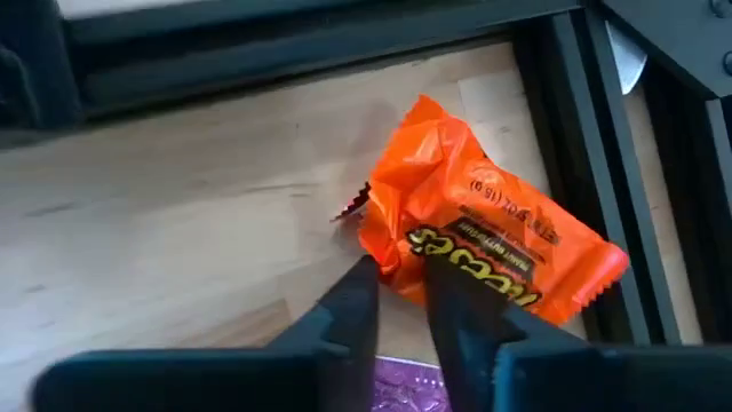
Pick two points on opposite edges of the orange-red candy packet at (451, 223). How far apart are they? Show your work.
Real size: about 6.5 cm
Endpoints: (376, 163), (569, 319)
Size in the image = sqrt((569 - 376)^2 + (319 - 163)^2) = 248 px
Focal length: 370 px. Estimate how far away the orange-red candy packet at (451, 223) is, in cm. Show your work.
Distance = focal length * real size / size in the image = 370 * 6.5 / 248 = 9.7 cm
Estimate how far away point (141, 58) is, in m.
0.093
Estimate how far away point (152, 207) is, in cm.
10.6
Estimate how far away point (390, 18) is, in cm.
11.3
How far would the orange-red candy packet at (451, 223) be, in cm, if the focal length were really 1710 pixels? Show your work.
Distance = focal length * real size / size in the image = 1710 * 6.5 / 248 = 44.8 cm
